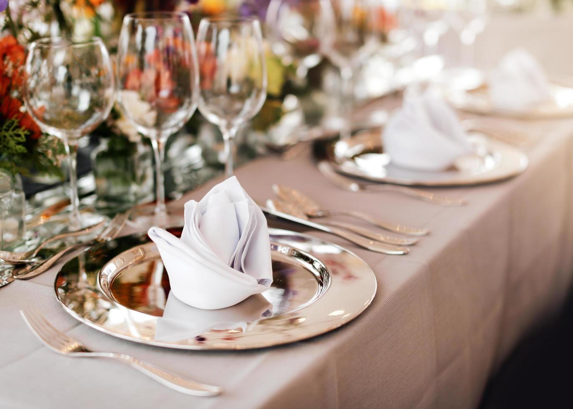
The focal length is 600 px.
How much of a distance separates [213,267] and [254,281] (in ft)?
0.16

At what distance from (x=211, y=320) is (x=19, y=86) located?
504 mm

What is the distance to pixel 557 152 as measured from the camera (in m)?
1.33

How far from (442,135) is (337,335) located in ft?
2.23

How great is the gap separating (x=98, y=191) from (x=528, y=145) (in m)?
0.91

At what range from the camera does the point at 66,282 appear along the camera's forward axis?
674 millimetres

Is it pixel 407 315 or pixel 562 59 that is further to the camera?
pixel 562 59

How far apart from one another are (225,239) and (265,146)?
656 millimetres

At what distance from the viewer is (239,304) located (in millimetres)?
640

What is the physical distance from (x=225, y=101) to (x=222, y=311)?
435mm

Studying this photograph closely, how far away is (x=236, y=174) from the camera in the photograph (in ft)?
3.79

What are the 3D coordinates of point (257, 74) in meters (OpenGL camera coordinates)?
(-0.05, 0.21, -0.95)

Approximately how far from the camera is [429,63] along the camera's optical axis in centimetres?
224

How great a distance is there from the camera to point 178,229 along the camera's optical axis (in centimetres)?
83

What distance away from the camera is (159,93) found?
2.82 feet

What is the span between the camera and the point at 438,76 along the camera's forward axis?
2.04m

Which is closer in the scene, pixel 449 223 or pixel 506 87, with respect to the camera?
pixel 449 223

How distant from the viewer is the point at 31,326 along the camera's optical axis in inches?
23.9

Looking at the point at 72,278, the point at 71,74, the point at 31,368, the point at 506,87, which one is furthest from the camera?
the point at 506,87

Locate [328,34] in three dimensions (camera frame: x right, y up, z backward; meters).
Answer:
(0.10, 0.39, -1.38)

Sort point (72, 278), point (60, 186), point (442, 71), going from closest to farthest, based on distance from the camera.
point (72, 278)
point (60, 186)
point (442, 71)

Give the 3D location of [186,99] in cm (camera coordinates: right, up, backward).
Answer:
(-15, 15, -88)

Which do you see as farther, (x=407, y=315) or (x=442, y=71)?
(x=442, y=71)
